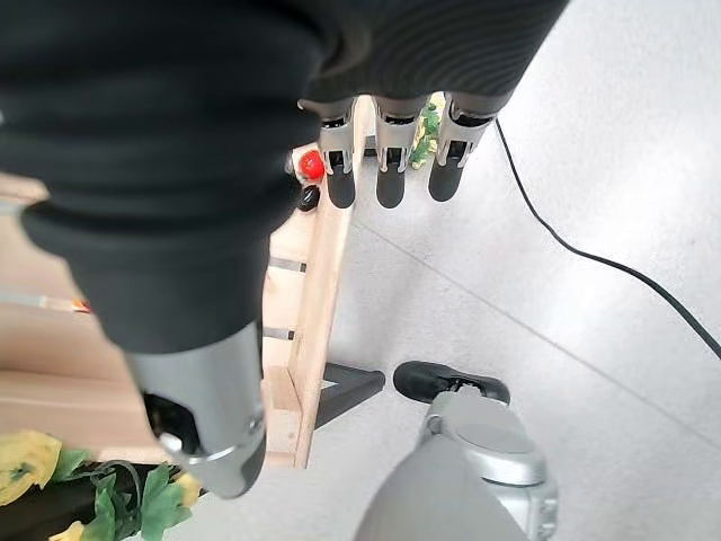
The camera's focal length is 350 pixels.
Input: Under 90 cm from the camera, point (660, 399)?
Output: yes
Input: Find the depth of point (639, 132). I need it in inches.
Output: 24.1 in
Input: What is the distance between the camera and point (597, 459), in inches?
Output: 25.1 in
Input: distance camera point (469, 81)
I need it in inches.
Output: 3.5 in
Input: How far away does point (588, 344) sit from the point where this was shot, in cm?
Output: 63.1 cm
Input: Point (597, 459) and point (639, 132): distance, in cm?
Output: 57.7 cm
